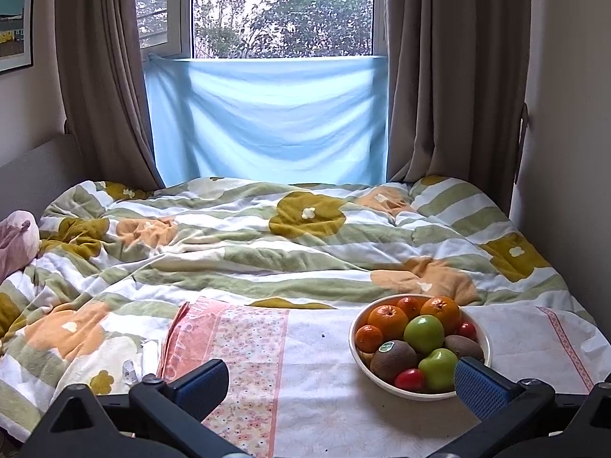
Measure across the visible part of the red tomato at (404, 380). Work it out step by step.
Physical size ≈ 3.6 cm
Edges: (394, 380), (424, 380)
Size in pixels = 424 - 394 = 30 px
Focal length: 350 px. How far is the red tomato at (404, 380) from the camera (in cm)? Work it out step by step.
Depth = focal length * physical size / size in pixels = 350 * 3.6 / 30 = 42.0 cm
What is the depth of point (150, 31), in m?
1.180
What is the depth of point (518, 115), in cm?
128.4
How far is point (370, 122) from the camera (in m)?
1.534
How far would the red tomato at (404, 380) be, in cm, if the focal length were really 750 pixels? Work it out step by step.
Depth = focal length * physical size / size in pixels = 750 * 3.6 / 30 = 90.0 cm
